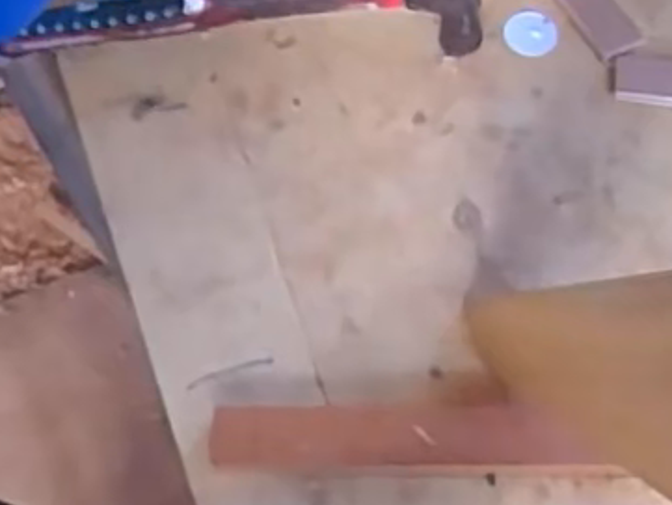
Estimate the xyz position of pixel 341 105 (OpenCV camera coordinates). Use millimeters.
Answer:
(4, -96, 691)

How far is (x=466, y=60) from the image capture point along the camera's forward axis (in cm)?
69.9

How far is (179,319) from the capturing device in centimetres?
61.6

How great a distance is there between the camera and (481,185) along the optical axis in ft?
2.17

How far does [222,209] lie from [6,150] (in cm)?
107.4

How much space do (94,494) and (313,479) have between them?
0.96m

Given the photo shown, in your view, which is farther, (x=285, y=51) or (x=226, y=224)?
(x=285, y=51)

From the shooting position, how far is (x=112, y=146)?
0.66 metres

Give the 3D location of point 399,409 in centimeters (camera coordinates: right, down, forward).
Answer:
(3.4, 8.4, 58.3)

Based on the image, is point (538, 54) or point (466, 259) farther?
point (538, 54)

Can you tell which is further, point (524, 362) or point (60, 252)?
point (60, 252)

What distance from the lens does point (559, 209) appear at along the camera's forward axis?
652mm

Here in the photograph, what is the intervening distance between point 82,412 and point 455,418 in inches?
38.39

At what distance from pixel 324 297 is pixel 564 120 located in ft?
0.64

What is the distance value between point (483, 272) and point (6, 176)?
1136 mm

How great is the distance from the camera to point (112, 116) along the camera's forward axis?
0.67m

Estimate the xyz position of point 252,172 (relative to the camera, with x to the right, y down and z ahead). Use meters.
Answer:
(-0.052, -0.050, 0.658)

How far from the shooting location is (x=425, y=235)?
0.64m

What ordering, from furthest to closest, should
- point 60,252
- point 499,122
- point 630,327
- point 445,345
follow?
1. point 60,252
2. point 499,122
3. point 445,345
4. point 630,327

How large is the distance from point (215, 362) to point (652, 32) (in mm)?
362

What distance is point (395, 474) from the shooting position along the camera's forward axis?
58.0 cm

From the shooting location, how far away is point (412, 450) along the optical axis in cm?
56.3

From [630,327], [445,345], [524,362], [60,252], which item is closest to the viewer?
[630,327]
